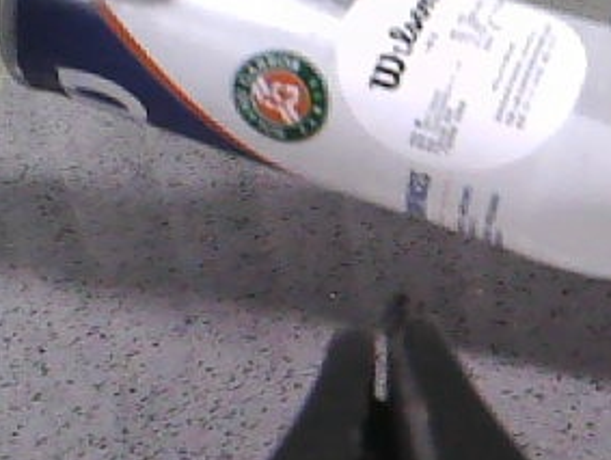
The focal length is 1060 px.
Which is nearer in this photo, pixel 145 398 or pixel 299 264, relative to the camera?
pixel 145 398

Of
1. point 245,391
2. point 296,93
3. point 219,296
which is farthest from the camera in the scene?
point 219,296

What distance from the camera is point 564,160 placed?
0.934 feet

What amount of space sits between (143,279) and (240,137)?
11.7 cm

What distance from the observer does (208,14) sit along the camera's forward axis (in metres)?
0.310

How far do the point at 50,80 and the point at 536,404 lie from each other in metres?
0.185

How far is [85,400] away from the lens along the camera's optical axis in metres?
0.373

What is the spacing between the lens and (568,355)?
1.156 ft

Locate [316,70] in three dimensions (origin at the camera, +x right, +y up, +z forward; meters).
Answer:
(0.003, 0.046, 0.301)

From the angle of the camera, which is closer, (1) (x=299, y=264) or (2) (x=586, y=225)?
(2) (x=586, y=225)

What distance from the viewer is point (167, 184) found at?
18.81 inches

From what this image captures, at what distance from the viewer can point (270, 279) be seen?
0.409 m

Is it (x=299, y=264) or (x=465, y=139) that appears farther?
(x=299, y=264)

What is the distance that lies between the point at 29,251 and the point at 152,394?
0.113m

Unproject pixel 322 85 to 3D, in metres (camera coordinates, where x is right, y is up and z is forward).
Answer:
(0.005, 0.041, 0.302)

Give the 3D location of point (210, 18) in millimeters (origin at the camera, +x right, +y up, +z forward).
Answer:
(-28, 62, 309)

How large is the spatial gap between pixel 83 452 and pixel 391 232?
0.466ft

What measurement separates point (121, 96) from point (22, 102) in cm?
25.0

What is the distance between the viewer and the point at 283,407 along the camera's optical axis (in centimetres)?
35.5

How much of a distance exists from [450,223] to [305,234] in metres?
0.124

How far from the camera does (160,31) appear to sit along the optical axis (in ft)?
1.032

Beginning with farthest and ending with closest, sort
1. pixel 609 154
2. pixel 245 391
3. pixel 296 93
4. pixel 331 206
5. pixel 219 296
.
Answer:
pixel 331 206, pixel 219 296, pixel 245 391, pixel 296 93, pixel 609 154

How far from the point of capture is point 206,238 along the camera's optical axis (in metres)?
0.439
